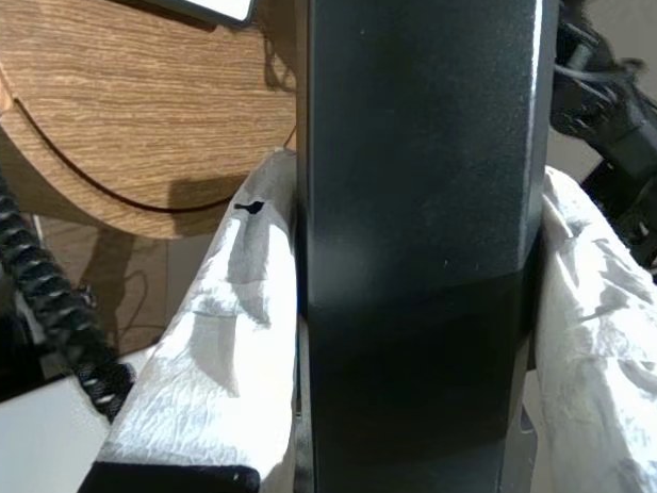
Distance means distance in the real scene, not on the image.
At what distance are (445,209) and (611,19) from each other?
0.95 m

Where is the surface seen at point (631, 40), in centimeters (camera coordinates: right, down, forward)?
(41.6, -28.2, 92.2)

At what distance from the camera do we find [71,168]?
14.58 inches

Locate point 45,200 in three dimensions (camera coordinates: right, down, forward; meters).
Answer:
(-0.152, -0.025, 0.374)

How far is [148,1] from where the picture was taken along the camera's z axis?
1.194 ft

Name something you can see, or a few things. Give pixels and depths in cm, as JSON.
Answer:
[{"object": "handset", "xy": [423, 137], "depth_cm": 11.4}]

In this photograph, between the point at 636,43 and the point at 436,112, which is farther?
the point at 636,43

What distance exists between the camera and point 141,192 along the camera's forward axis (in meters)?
0.41

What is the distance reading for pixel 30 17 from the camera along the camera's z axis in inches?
13.13

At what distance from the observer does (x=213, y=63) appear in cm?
45.5

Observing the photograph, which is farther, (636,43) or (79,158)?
(636,43)

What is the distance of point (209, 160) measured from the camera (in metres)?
0.46

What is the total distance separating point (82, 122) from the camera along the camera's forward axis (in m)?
0.37

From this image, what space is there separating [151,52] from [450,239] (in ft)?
1.09

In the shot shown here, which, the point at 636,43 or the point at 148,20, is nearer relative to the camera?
the point at 148,20

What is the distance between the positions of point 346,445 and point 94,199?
287 mm

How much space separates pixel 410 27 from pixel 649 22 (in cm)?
94.4

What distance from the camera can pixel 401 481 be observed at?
0.13 meters
